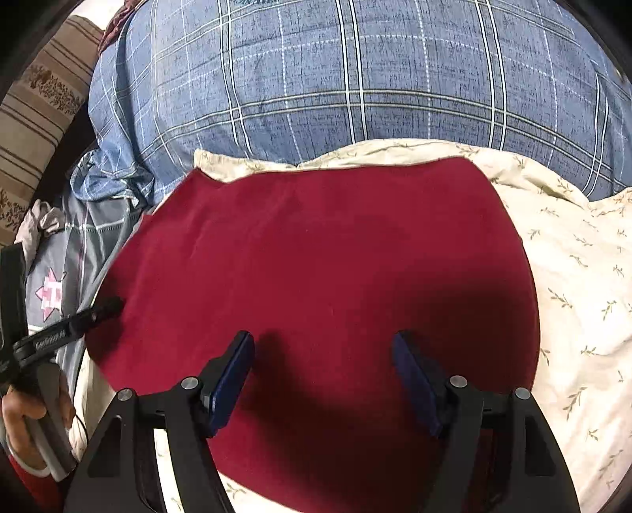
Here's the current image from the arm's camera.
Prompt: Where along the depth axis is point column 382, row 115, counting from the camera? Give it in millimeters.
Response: 208

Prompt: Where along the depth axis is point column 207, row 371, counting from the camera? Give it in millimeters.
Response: 80

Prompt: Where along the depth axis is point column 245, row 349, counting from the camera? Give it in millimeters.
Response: 101

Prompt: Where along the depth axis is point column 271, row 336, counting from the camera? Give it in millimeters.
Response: 127

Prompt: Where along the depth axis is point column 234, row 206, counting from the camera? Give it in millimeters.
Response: 203

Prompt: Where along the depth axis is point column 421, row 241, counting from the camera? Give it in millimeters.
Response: 132

